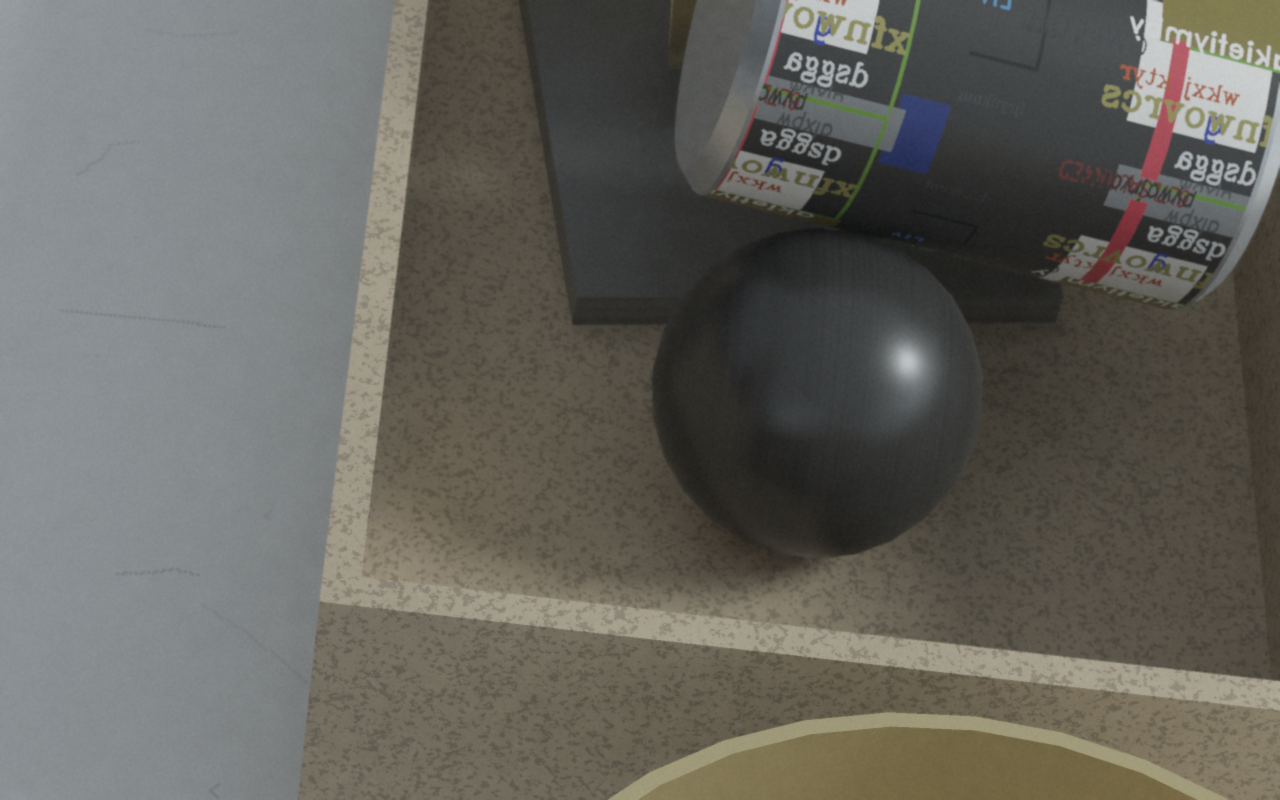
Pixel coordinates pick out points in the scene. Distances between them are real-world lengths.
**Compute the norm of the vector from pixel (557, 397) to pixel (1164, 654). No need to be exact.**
About 14 centimeters

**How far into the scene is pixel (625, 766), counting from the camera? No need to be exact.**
About 71 centimeters

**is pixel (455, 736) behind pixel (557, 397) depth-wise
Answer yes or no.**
No

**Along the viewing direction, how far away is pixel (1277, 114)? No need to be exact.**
About 77 centimeters

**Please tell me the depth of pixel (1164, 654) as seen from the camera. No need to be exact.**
About 80 centimeters

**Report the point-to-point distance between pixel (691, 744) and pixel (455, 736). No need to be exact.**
About 4 centimeters

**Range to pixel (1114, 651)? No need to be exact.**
About 80 centimeters

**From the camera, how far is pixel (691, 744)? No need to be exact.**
About 71 centimeters

